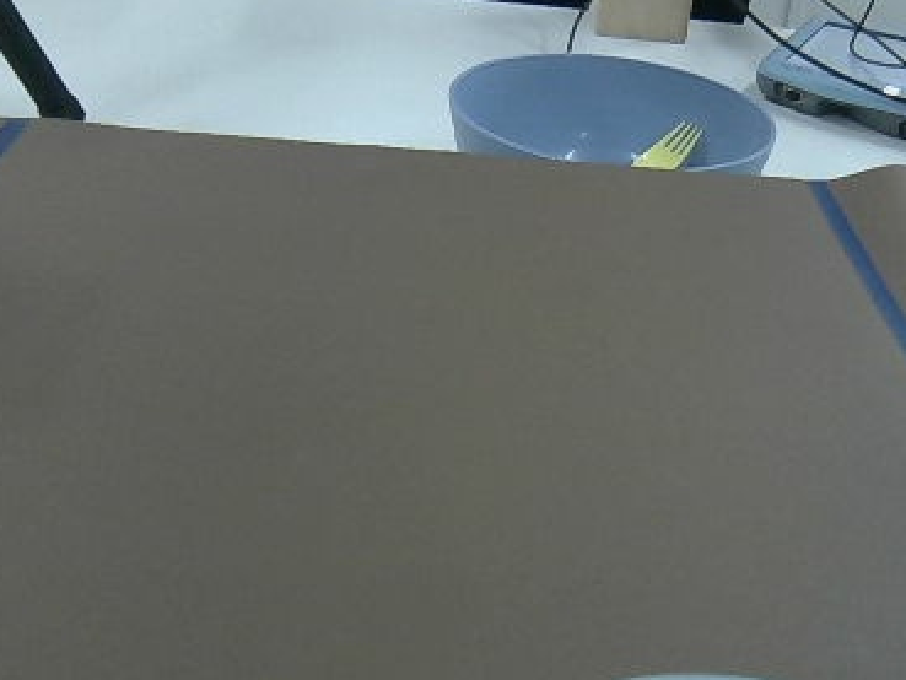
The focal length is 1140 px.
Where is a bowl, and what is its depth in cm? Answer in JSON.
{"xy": [597, 109], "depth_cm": 75.6}
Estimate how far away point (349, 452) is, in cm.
37.0
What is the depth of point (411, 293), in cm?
45.7
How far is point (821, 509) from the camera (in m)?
0.376
